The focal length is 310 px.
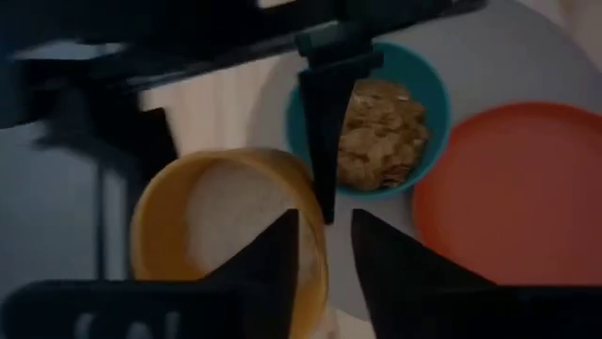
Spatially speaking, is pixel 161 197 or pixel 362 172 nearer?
pixel 161 197

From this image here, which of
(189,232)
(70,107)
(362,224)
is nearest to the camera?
(362,224)

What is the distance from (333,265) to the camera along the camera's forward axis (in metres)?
0.338

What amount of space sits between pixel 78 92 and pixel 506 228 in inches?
13.30

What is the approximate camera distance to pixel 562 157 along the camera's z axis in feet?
0.926

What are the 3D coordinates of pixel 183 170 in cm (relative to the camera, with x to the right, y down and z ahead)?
(-4.4, -0.1, 11.3)

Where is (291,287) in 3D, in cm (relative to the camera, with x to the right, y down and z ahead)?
(-0.3, 3.1, 8.2)

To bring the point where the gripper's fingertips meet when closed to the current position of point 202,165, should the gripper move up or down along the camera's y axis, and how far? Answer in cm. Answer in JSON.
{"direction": "up", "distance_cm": 2.2}

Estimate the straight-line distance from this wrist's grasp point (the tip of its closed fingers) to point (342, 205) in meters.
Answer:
0.235

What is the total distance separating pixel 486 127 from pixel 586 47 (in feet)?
0.418

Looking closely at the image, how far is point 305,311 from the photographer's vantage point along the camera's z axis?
0.120 metres

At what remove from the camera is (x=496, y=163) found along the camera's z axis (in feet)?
0.973

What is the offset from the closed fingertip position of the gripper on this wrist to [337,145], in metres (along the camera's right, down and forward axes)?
(0.004, -0.030, 0.016)

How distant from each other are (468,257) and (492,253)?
2.1 cm

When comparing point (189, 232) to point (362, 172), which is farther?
point (362, 172)

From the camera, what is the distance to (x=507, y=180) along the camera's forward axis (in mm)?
292

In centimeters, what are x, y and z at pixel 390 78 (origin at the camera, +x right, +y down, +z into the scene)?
(9.1, -9.7, 31.4)

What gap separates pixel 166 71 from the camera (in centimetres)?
12.1

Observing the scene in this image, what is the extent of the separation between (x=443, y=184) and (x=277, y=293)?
0.934 feet

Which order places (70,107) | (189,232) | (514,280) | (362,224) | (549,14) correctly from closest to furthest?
(362,224)
(70,107)
(189,232)
(514,280)
(549,14)

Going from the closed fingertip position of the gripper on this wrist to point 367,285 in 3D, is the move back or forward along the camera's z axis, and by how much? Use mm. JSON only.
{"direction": "back", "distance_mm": 20}

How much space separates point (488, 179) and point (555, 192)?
0.056 metres

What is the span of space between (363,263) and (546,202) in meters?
0.282

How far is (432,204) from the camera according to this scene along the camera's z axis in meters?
0.304

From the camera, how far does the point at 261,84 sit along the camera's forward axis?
0.391m

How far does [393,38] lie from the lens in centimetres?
35.0

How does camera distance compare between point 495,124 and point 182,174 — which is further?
point 495,124
